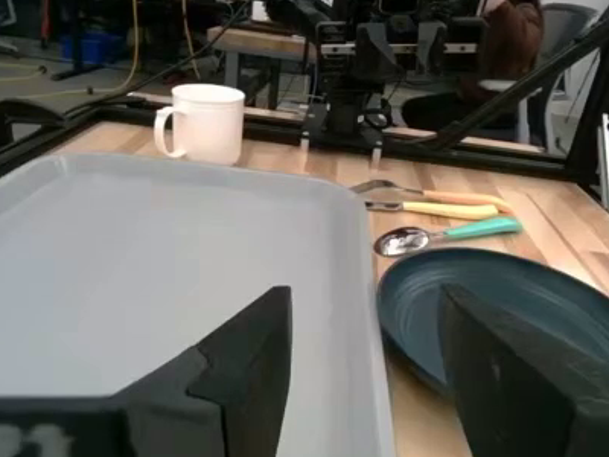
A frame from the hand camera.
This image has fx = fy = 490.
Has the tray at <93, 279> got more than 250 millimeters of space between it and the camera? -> yes
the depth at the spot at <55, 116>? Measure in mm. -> From the lens, the spot at <55, 116> is about 644 millimeters away.
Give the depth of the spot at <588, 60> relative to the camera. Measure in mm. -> The image puts the spot at <588, 60> at a depth of 654 millimeters.
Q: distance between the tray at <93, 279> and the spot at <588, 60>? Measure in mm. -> As the crow flies, the tray at <93, 279> to the spot at <588, 60> is 671 millimeters.
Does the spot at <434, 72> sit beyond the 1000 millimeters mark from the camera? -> no
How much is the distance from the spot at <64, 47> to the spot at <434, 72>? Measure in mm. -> The estimated distance from the spot at <434, 72> to the spot at <64, 47> is 5414 millimeters.
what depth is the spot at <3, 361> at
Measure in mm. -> The z-distance from the camera to the spot at <3, 361> is 306 millimeters.
